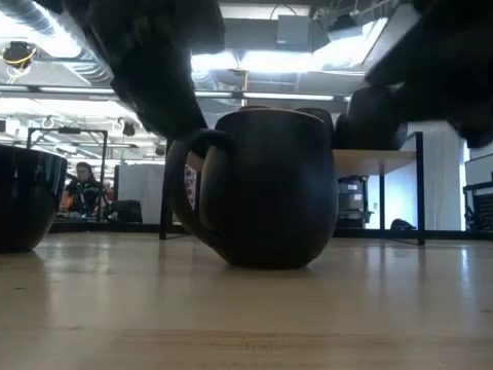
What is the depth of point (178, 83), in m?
0.27
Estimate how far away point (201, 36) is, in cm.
30.7
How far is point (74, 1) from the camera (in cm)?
27.5
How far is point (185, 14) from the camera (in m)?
0.28
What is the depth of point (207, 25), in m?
0.29
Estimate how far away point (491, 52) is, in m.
0.17
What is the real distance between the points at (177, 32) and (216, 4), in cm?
4.2
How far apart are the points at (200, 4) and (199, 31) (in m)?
0.02
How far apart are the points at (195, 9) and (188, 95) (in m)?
0.08
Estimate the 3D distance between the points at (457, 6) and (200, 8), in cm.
20.2
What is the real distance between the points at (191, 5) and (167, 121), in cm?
10.5
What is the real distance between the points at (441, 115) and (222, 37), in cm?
20.9
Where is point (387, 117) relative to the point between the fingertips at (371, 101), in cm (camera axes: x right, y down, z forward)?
1.3, 0.8, 0.9
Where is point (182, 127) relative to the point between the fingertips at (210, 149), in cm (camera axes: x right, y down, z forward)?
-1.8, -1.5, -2.2
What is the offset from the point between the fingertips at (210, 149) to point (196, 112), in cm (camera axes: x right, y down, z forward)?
-0.7, -2.8, -1.9
